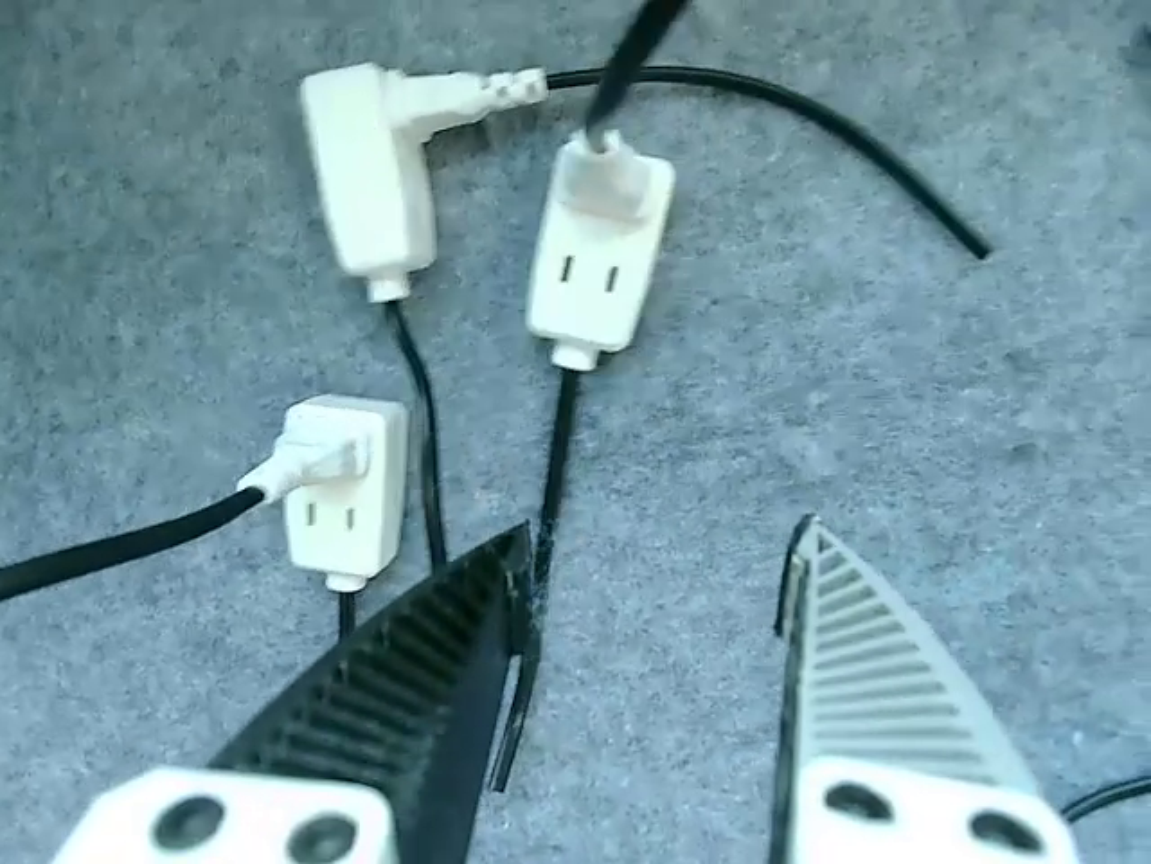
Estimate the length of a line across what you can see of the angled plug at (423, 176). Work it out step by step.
Physical span ~ 4.5 cm
Opposite edges: (423, 76), (423, 267)
Span in the image = 267 - 76 = 191 px
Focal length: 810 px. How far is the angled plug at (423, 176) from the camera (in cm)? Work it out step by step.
Distance = focal length * physical span / span in the image = 810 * 4.5 / 191 = 19.1 cm
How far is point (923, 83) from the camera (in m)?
0.201
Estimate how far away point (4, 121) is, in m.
0.231
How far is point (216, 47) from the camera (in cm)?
22.1
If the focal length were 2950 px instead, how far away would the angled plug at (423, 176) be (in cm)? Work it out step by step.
Distance = focal length * physical span / span in the image = 2950 * 4.5 / 191 = 69.5 cm
